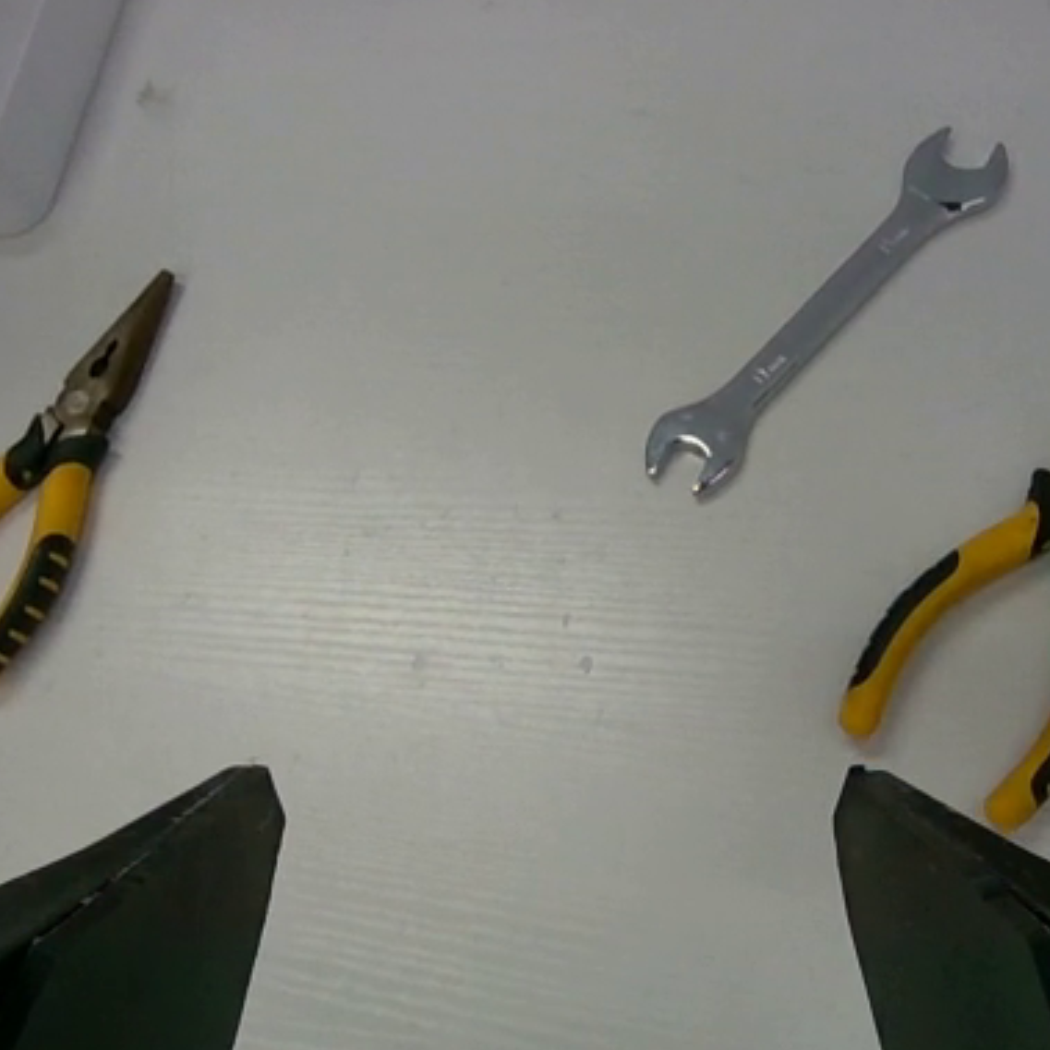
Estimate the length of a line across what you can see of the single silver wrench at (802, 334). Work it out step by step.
Actual span ≈ 13.0 cm
Edges: (690, 453), (961, 168)
Apparent span = sqrt((961 - 690)^2 + (453 - 168)^2) = 393 px
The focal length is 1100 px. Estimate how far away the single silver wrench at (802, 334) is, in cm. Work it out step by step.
Depth = focal length * actual span / apparent span = 1100 * 13.0 / 393 = 36.4 cm
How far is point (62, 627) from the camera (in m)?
0.365
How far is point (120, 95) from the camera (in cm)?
43.5
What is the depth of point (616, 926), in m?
0.301
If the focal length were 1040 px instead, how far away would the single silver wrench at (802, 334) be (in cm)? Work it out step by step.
Depth = focal length * actual span / apparent span = 1040 * 13.0 / 393 = 34.4 cm
